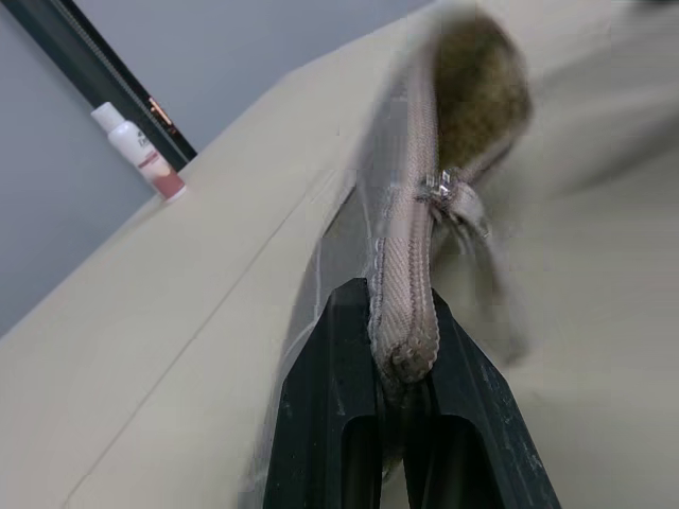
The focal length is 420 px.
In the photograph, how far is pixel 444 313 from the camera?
0.232 feet

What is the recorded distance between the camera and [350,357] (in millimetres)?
65

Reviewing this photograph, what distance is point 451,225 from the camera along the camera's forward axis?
89 millimetres

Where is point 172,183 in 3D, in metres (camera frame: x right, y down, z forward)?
(-0.232, -0.101, 0.584)

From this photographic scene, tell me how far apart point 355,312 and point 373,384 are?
1.5 cm

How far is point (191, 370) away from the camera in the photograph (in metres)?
0.239

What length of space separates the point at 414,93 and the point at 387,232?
0.040 m

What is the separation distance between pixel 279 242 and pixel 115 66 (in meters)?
0.655

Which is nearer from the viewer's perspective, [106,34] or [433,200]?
[433,200]

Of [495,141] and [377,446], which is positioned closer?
[377,446]

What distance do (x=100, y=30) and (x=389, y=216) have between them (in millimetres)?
905

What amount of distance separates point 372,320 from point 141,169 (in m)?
0.582

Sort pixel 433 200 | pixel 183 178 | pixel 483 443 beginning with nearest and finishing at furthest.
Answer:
pixel 483 443 < pixel 433 200 < pixel 183 178

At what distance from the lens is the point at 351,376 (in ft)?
0.204

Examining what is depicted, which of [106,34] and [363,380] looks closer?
[363,380]

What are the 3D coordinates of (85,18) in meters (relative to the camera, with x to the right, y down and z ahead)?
(-0.431, -0.407, 0.704)

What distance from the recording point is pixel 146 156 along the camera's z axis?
1.862 feet

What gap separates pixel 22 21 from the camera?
661 millimetres

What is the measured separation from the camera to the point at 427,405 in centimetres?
6.1

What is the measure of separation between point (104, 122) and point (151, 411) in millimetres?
452

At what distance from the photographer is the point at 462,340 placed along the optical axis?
6.7 centimetres

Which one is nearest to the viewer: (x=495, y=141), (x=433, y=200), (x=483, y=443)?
(x=483, y=443)

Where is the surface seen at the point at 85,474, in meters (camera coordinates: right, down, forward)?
(-0.134, 0.117, 0.219)
